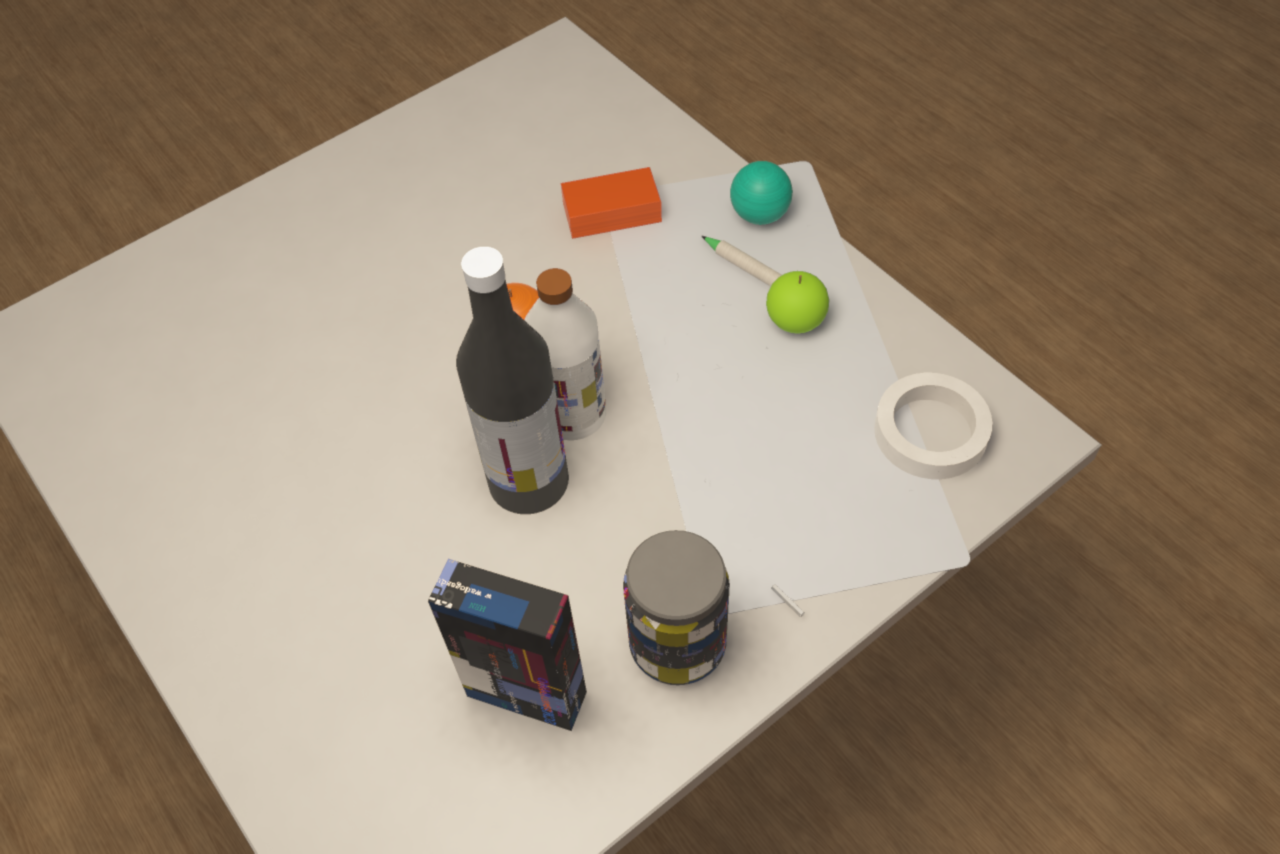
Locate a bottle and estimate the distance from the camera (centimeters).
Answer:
(571, 353), 103.4 centimeters

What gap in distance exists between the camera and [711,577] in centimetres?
91.2

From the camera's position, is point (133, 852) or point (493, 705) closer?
point (493, 705)

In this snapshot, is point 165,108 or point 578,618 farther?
point 165,108

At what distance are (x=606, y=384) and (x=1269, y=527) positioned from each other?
111.9 centimetres

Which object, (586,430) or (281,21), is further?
(281,21)

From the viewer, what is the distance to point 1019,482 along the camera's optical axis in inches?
43.26

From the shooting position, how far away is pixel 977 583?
1705 mm

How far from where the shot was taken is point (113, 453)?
1.153 m

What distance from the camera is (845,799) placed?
1.539 meters

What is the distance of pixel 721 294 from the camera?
1238 mm

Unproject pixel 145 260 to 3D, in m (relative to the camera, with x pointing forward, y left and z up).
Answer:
(1.296, 0.537, 0.181)

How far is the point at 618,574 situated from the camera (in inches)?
41.74

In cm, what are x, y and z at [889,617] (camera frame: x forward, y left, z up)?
(102.9, -21.5, -16.4)

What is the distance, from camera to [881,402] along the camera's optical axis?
112.5cm

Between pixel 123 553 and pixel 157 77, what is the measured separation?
1.624 metres

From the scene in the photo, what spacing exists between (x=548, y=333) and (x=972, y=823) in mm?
913
